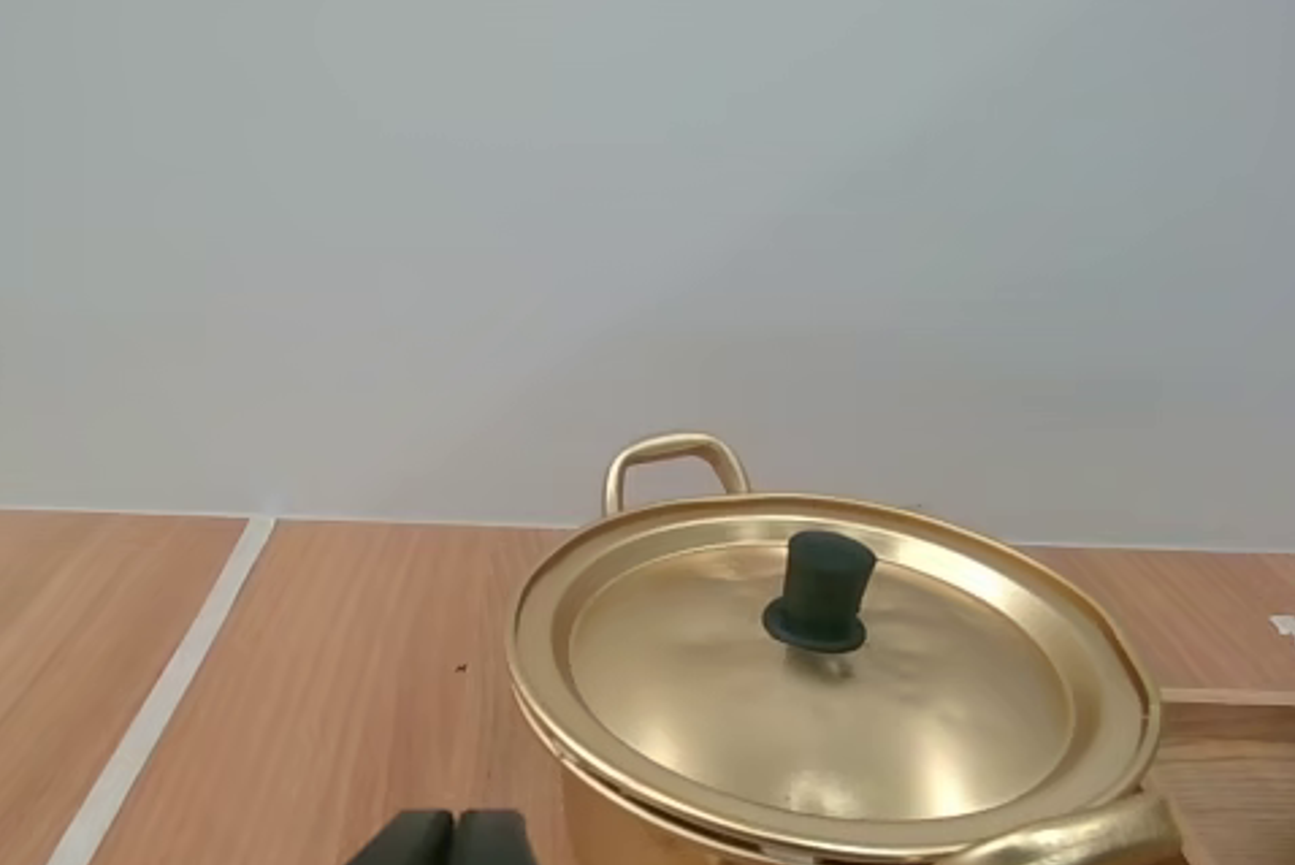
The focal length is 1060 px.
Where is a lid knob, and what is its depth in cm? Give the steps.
Position in the image: (814, 616)
Edges: (806, 650), (844, 534)
Size in the image = sqrt((844 - 806)^2 + (650 - 534)^2) = 122 px
Real size: about 3.2 cm
Distance from the camera = focal length * real size / size in the image = 1060 * 3.2 / 122 = 27.8 cm
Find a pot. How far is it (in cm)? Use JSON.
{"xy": [838, 725], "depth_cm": 25.3}
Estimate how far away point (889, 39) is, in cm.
38.7
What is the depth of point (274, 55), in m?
0.393
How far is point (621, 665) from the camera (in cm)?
28.1
